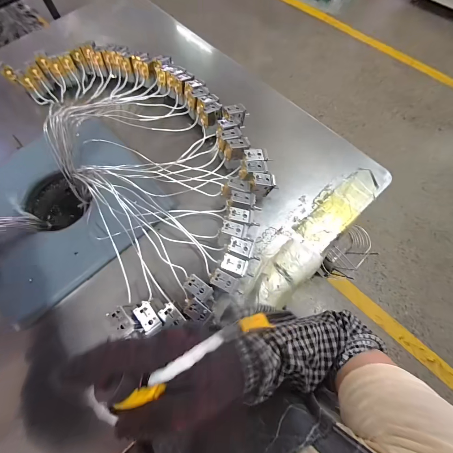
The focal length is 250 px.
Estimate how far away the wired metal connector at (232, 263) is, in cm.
35.9
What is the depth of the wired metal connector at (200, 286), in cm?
34.6
